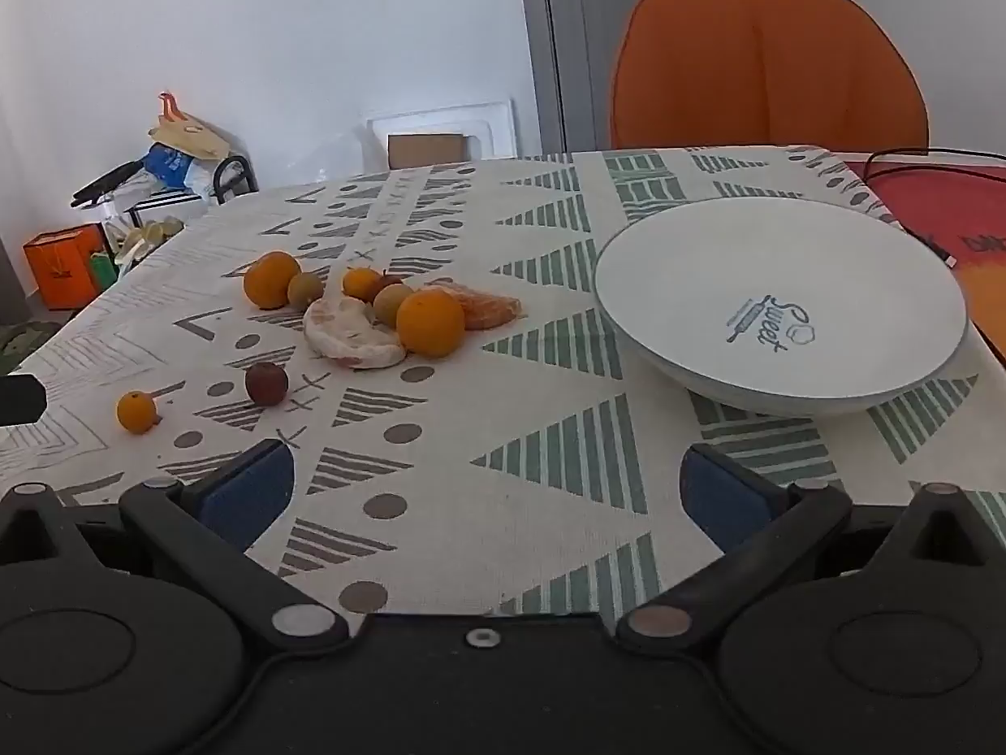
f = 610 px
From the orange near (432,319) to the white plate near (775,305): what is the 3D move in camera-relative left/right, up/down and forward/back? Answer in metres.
0.195 meters to the right, 0.008 meters up, 0.006 meters back

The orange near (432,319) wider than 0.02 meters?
Yes

